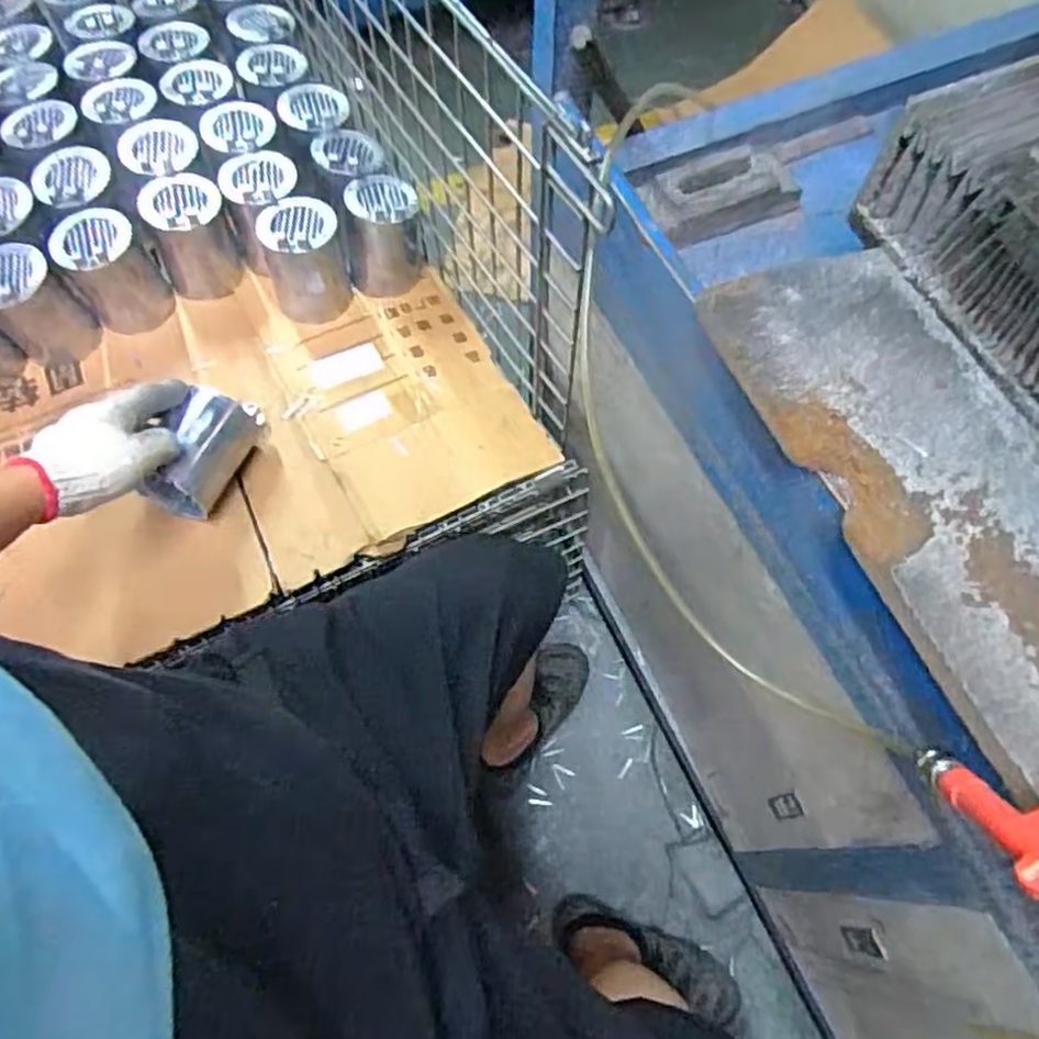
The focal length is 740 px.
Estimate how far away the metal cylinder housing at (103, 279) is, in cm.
85.5
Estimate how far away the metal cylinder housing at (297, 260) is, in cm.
87.9
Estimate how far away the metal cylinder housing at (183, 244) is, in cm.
88.5
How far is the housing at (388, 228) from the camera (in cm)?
91.2
